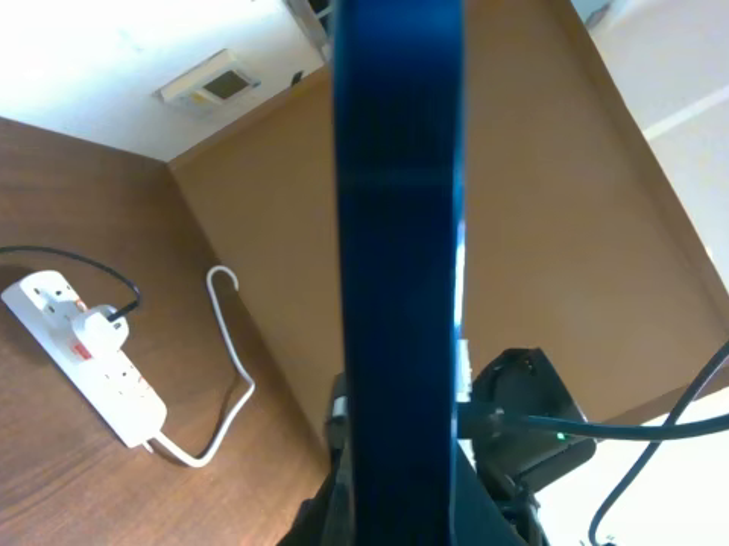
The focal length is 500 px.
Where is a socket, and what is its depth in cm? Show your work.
Position in the image: (44, 302)
Endpoints: (24, 278), (154, 434)
Apparent size = √((154 − 24)² + (434 − 278)²) = 203 px
True size ≈ 20.5 cm
Depth = focal length × true size / apparent size = 500 × 20.5 / 203 = 50.5 cm
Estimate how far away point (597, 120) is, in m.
0.830
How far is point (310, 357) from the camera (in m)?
0.982
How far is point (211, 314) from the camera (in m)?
0.827
